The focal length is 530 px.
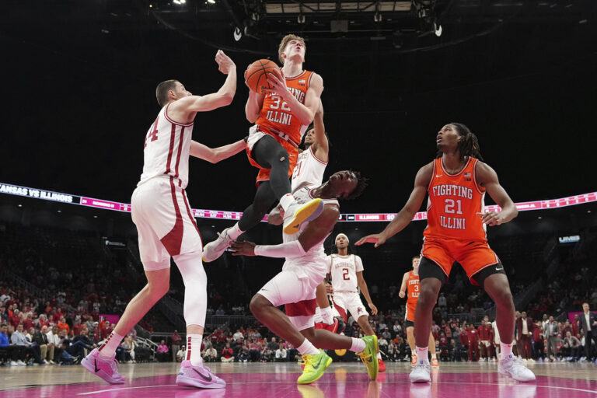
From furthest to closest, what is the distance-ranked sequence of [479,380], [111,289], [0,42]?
[111,289] → [0,42] → [479,380]

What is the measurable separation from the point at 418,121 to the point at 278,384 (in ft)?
85.7

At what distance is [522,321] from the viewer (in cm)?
1677

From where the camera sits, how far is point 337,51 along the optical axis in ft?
75.2

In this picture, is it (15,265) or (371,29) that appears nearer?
(371,29)

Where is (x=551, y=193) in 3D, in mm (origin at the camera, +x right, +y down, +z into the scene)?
(14358, -287, 29953)

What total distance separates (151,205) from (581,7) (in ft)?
66.1

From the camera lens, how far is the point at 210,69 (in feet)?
79.8

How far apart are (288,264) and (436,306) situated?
1007 inches

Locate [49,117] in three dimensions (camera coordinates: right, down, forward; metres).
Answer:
(-12.48, -4.07, 26.44)

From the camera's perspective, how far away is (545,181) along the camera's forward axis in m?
30.2

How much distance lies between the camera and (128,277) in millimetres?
28781

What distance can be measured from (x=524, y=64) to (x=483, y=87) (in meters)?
2.76

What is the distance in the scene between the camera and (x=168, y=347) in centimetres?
2142

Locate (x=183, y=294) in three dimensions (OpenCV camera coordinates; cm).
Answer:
(-629, 519, 2875)

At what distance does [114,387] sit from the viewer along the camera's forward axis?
174 inches

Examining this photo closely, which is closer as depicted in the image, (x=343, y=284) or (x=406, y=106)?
(x=343, y=284)

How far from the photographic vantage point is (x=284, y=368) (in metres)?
10.5

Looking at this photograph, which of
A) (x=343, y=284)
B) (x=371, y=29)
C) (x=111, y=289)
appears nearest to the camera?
(x=343, y=284)

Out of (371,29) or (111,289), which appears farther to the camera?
(111,289)

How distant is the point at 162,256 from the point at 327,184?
5.25 ft

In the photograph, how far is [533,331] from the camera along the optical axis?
62.0ft

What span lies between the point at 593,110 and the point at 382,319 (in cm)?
1514
